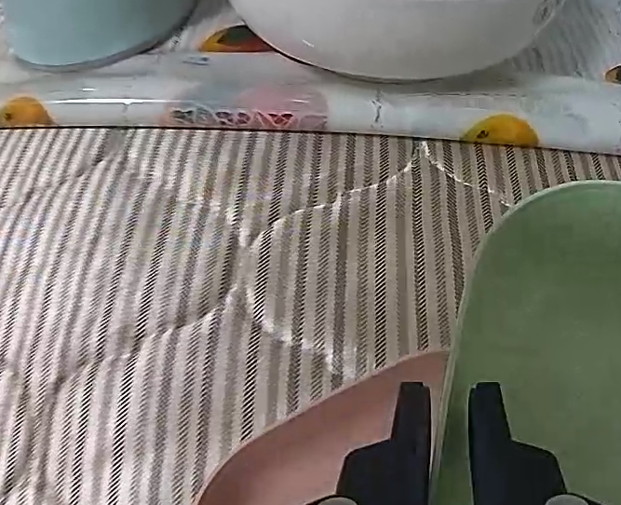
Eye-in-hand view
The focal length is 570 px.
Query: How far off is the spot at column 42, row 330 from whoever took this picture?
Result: 22 cm
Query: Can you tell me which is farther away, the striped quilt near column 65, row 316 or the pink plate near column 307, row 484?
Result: The striped quilt
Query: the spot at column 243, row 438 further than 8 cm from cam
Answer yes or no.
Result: Yes
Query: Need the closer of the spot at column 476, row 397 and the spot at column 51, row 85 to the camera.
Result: The spot at column 476, row 397
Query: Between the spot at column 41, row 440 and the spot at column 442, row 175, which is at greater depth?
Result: The spot at column 442, row 175
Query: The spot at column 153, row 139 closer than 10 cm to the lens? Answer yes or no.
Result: No
